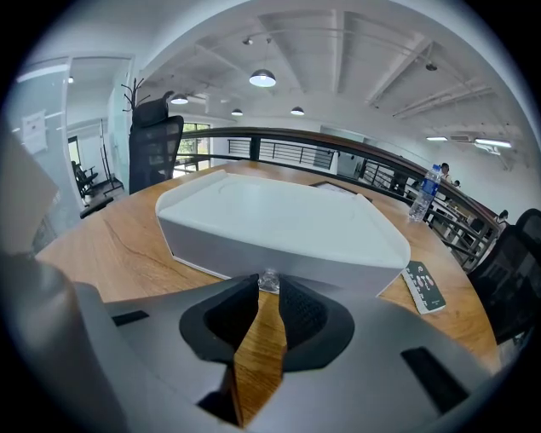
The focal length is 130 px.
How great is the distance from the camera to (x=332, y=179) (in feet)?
2.025

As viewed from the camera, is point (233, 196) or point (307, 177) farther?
point (307, 177)

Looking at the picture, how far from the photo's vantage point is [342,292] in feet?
0.224

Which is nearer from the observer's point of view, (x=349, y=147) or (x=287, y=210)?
(x=287, y=210)

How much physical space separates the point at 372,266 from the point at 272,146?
6020mm

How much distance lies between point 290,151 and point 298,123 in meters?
1.218

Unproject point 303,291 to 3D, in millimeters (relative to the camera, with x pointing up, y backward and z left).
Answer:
(-48, -75, -21)

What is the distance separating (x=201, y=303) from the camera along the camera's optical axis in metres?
0.057

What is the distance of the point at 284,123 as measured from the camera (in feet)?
15.180

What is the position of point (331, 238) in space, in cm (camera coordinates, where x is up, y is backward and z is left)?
(-2.0, -11.2, -5.7)

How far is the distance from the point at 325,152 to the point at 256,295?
5933mm

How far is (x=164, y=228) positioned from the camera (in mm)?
110

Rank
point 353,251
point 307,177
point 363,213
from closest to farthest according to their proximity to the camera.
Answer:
point 353,251 → point 363,213 → point 307,177

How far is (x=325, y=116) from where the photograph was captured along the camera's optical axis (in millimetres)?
4017

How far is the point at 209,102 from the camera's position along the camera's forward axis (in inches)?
140.06

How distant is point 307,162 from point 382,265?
5.761 metres

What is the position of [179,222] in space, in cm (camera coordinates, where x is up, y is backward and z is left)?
(-0.5, -10.1, 8.1)

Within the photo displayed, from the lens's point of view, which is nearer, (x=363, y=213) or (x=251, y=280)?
(x=251, y=280)

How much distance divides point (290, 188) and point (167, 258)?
18.9 centimetres

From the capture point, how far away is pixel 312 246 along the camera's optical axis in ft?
0.300

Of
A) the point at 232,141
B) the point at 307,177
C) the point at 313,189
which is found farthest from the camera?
the point at 232,141

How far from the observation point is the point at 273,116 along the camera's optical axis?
4.566 m
